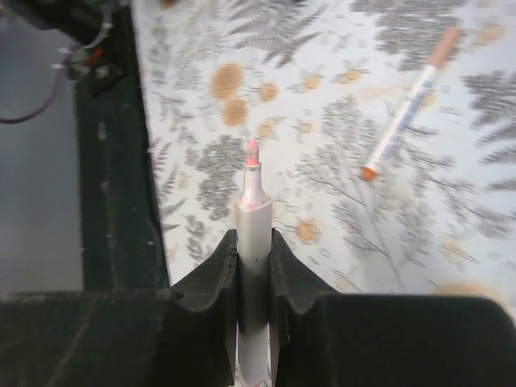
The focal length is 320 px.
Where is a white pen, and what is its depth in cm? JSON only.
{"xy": [438, 58], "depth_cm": 23.2}
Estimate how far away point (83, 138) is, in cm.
44.4
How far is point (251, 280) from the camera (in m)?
0.110
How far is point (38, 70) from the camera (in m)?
0.557
